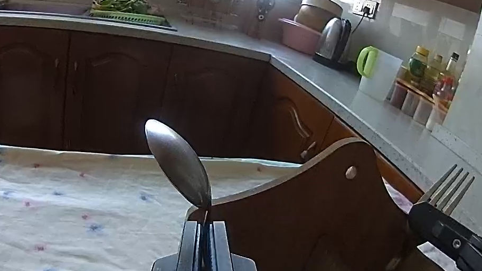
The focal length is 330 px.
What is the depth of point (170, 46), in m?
1.066
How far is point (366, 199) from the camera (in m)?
0.151
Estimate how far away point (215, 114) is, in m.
1.226
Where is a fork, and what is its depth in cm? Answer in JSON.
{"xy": [443, 201], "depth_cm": 15.5}
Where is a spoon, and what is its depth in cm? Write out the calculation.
Position in the image: (173, 153)
Opposite edges: (165, 174), (196, 154)
Size in the image = sqrt((196 - 165)^2 + (174 - 154)^2) = 37 px
Actual size: about 1.4 cm
Depth = focal length * actual size / size in the image = 330 * 1.4 / 37 = 12.5 cm
